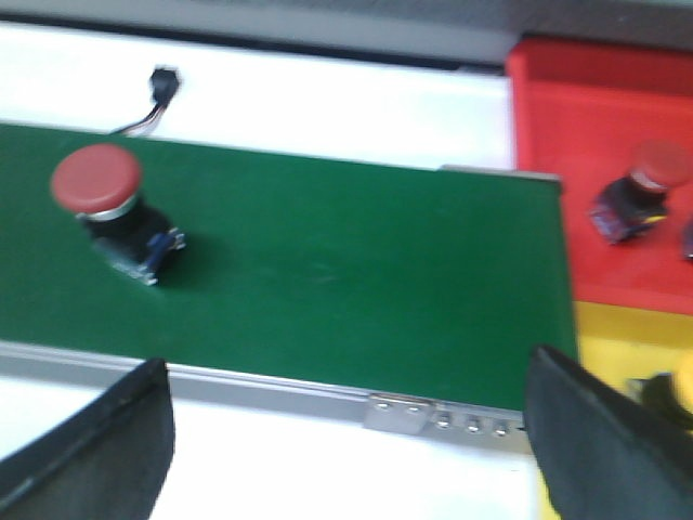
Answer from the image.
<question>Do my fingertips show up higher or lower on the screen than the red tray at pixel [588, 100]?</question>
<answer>The fingertips are lower in the photo.</answer>
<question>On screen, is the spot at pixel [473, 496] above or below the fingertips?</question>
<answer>In the frame, the spot at pixel [473, 496] is below the fingertips.</answer>
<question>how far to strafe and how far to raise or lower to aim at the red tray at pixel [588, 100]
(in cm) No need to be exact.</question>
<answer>21 centimetres right / 3 centimetres up.</answer>
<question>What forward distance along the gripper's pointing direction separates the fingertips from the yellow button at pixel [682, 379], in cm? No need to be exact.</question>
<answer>13 centimetres.</answer>
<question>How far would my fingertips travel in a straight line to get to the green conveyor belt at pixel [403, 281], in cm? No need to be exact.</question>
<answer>19 centimetres.</answer>
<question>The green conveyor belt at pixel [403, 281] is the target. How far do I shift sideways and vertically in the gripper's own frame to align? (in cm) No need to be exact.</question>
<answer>You'd move 3 centimetres right and 5 centimetres down.</answer>
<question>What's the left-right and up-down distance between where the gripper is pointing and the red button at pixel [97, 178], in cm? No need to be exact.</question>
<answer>12 centimetres left / 1 centimetre up.</answer>
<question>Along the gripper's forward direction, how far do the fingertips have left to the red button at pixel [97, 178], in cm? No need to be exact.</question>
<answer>14 centimetres.</answer>
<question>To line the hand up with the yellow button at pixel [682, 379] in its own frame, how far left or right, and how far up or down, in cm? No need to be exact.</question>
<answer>The gripper should go 17 centimetres right and 9 centimetres down.</answer>
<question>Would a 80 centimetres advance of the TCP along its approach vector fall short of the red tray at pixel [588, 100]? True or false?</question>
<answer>False.</answer>
